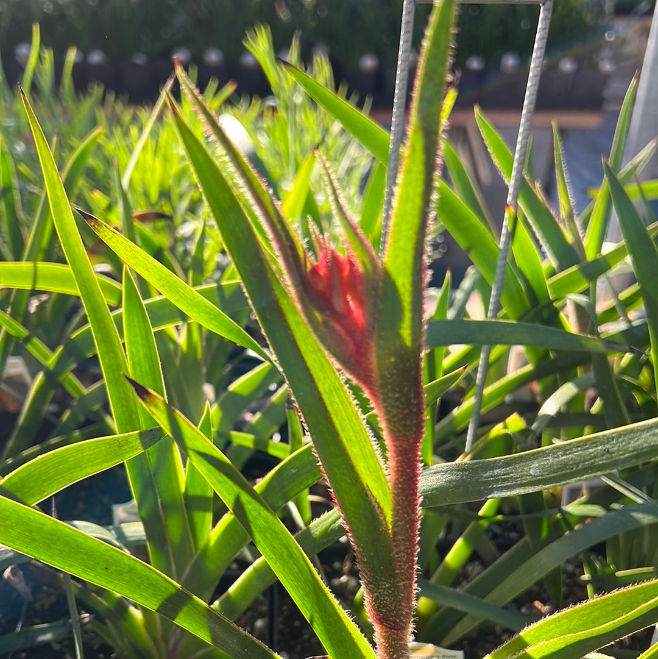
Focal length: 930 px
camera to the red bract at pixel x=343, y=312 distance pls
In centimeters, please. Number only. 32.7
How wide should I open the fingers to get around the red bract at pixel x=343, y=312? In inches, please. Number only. 0.8
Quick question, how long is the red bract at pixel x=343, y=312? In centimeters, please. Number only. 5.3
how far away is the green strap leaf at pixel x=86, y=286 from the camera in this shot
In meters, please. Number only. 0.450
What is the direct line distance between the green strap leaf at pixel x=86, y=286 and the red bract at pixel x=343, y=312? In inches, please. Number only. 6.9
